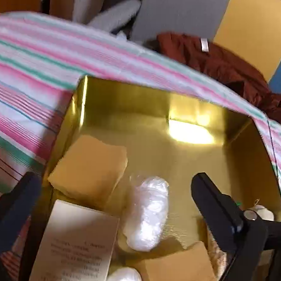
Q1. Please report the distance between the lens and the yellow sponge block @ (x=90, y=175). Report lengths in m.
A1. The yellow sponge block @ (x=90, y=175) sits about 0.170 metres away.

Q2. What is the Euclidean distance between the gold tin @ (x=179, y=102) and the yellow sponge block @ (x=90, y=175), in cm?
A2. 16.5 centimetres

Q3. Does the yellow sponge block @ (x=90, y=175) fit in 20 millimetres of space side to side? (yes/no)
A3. no

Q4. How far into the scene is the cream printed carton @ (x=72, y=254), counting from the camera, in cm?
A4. Depth: 10.5 centimetres.

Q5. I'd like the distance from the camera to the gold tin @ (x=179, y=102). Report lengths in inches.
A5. Around 10.3 inches.

